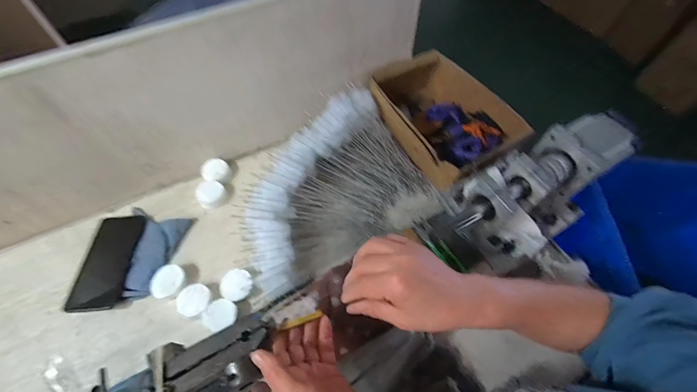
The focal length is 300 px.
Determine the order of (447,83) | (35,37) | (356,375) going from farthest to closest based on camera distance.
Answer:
(35,37)
(447,83)
(356,375)

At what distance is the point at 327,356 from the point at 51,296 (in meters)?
0.46

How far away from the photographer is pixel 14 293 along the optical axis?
474 mm

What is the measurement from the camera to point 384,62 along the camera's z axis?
64.7 cm

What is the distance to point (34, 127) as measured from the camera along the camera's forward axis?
41.1 cm

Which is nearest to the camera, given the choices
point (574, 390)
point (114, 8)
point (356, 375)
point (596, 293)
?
point (574, 390)

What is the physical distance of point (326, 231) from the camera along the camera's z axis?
51.7cm

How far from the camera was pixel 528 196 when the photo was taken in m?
0.43

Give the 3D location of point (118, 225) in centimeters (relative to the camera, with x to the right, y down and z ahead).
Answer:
(-40.4, 5.2, 53.8)

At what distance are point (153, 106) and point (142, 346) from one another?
1.181ft

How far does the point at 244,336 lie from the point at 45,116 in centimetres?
40.2

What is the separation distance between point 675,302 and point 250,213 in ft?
1.66

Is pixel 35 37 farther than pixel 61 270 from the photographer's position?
Yes

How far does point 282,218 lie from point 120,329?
0.961 feet

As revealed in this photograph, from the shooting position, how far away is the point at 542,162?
43.9 cm

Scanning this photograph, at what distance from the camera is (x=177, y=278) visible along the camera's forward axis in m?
0.48

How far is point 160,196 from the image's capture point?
1.936ft

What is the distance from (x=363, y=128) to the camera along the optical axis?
0.58m

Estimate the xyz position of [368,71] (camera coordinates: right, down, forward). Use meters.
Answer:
(0.042, -0.265, 0.647)

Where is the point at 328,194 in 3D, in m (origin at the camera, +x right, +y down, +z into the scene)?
(-0.034, -0.003, 0.532)

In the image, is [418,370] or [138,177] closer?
[418,370]

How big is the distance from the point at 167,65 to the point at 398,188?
42.6 cm

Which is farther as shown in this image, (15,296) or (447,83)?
(447,83)
